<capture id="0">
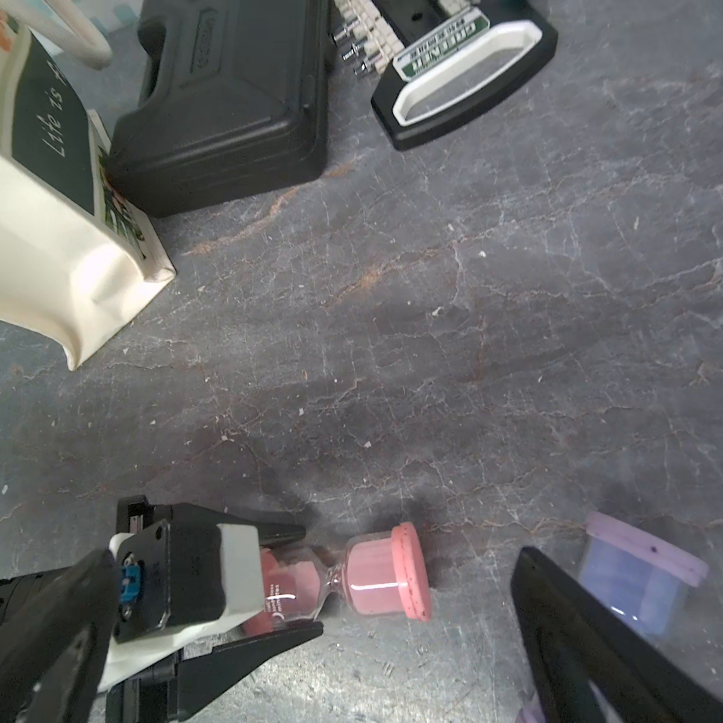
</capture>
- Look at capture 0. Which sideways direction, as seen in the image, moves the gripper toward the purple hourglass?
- right
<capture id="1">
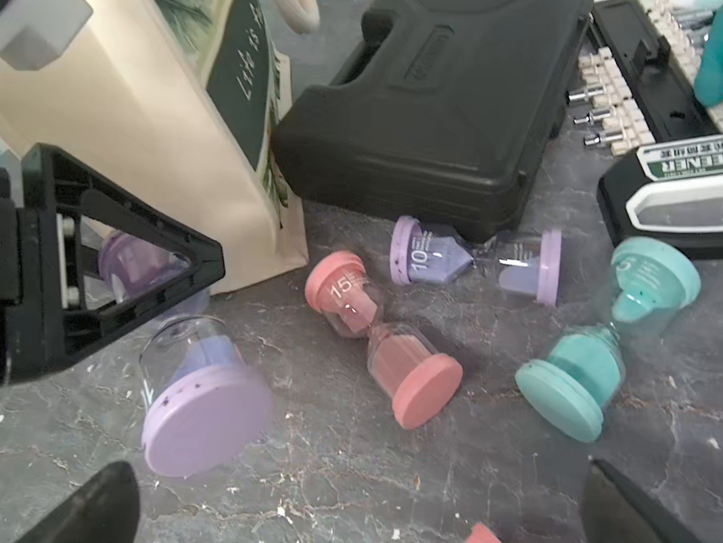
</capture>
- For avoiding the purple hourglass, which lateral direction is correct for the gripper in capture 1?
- right
